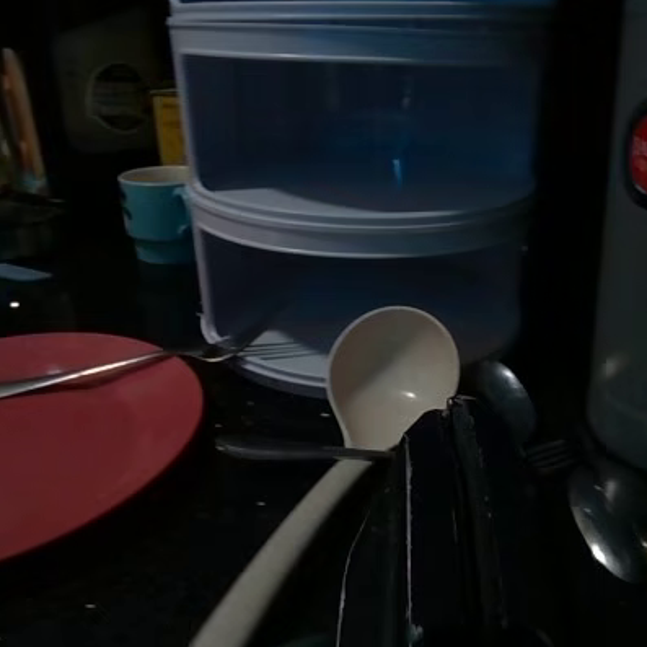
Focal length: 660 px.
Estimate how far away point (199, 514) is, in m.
0.319
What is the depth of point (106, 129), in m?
0.655
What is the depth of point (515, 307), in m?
0.457
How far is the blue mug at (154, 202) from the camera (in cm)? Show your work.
Actual span ≈ 9.3 cm
Edges: (152, 166), (158, 262)
Apparent span = sqrt((158 - 152)^2 + (262 - 166)^2) = 96 px
Depth = focal length * actual span / apparent span = 660 * 9.3 / 96 = 63.9 cm
